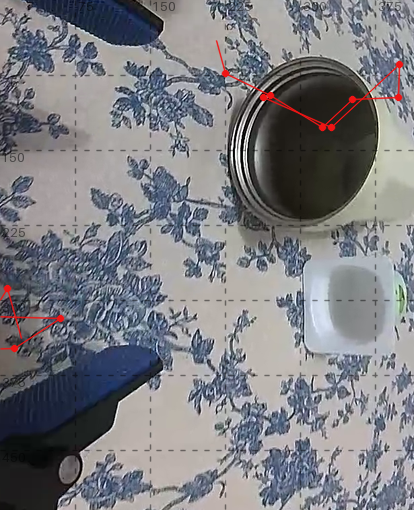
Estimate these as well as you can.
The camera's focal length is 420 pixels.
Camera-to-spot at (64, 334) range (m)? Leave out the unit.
0.168
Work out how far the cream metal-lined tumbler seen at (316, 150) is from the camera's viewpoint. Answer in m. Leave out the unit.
0.229
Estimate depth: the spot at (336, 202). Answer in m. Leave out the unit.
0.224
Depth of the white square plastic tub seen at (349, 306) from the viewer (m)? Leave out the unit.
0.252
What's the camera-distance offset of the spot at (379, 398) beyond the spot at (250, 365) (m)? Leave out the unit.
0.100
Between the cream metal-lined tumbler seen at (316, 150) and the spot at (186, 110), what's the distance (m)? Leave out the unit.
0.079
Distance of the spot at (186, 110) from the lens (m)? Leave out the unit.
0.210
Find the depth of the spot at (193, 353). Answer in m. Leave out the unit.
0.211
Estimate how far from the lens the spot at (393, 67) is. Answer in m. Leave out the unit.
0.396
